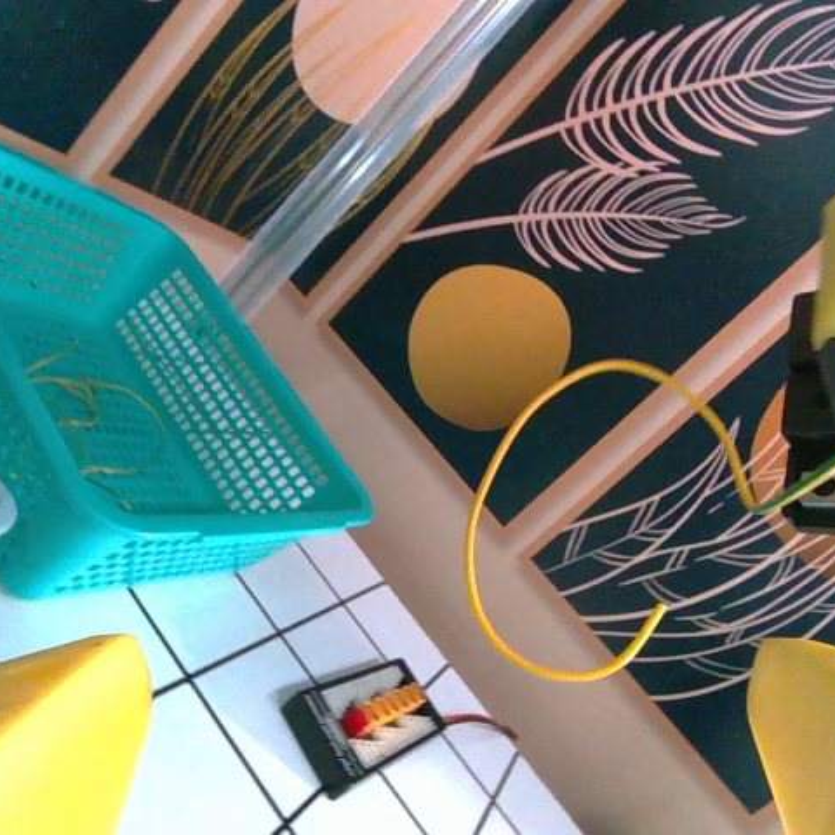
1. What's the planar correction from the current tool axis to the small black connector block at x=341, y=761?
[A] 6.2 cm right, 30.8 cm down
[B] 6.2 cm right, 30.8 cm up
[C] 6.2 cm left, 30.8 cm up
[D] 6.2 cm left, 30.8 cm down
D
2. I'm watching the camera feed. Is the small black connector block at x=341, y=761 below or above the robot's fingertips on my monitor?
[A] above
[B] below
B
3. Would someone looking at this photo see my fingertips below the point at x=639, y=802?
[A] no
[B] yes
A
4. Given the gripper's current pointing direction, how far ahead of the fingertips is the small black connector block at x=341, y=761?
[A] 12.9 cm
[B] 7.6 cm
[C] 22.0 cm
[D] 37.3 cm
C
